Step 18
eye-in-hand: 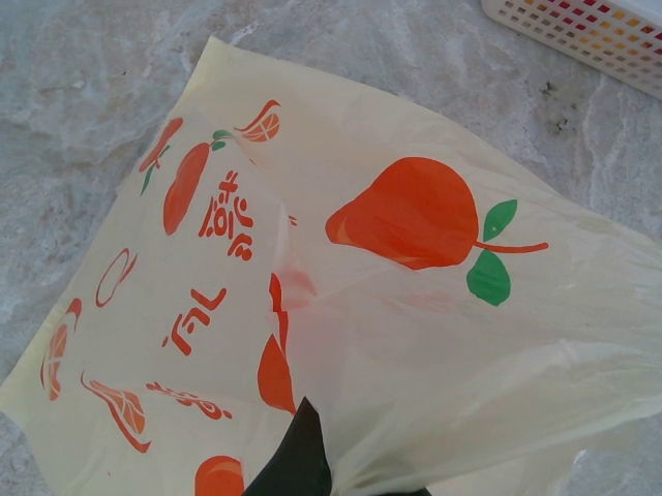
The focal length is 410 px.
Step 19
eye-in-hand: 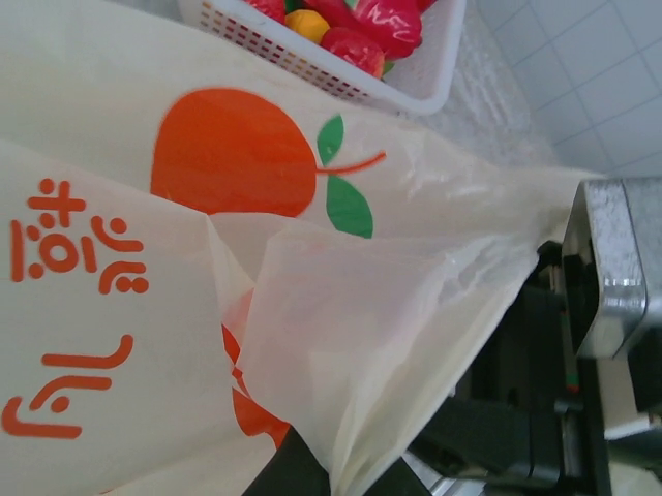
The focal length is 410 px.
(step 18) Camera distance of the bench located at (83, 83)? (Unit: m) 0.318 m
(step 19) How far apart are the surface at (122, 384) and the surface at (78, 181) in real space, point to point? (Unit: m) 0.132 m
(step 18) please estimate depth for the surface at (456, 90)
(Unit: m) 0.331 m
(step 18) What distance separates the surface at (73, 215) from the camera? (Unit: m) 0.305 m
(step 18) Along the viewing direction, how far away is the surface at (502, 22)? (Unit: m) 0.329 m
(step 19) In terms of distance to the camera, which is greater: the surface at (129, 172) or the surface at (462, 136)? the surface at (462, 136)
